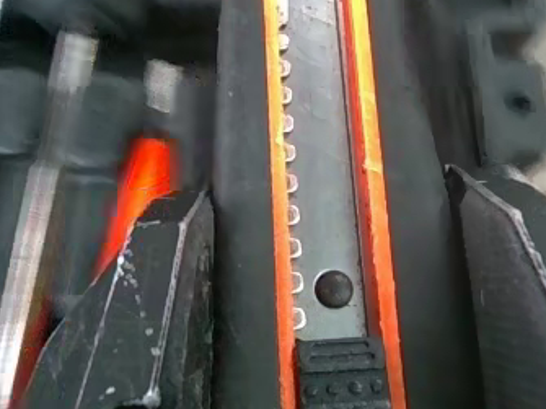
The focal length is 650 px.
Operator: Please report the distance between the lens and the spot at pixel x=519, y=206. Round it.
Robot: 0.07 m, roughly.
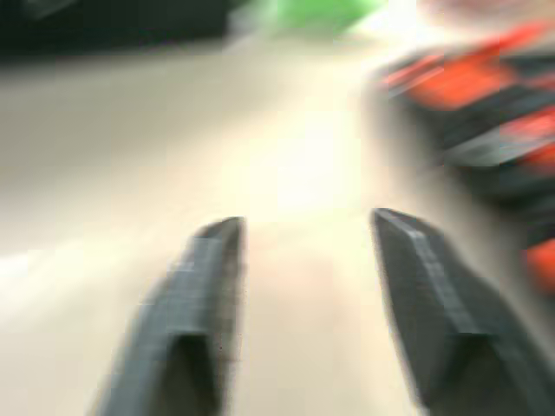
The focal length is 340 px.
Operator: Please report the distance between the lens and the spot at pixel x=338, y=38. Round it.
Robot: 0.32 m, roughly.
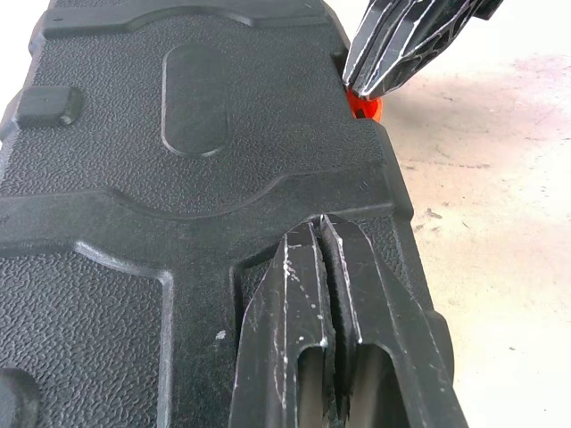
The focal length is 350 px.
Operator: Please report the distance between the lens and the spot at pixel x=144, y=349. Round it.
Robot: 0.08 m, roughly.
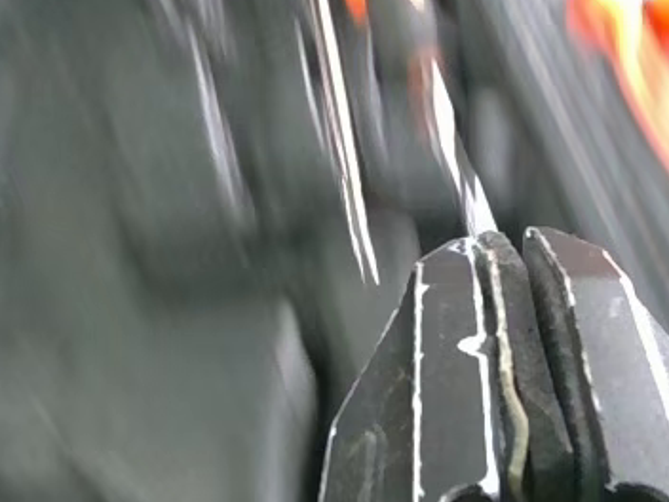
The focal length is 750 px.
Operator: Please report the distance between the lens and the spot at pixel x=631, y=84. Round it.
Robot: 0.15 m, roughly.
